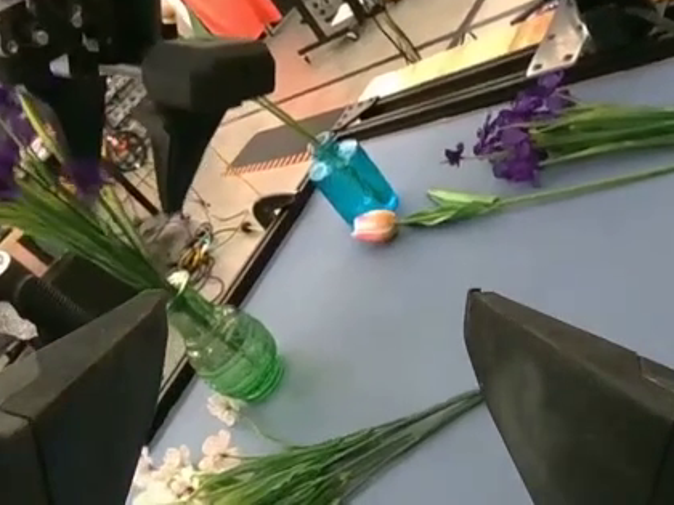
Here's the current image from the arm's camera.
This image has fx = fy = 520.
Query: Which of the green vase @ [228, 342] or the blue vase @ [350, 181] would come nearer the other if slid leftward in the camera's view? Answer in JSON.
Result: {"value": "the blue vase"}
Query: From the camera's view, to sweep the green vase @ [228, 342] away from the gripper, do you sweep to the right? Answer in JSON.
Result: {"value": "no"}
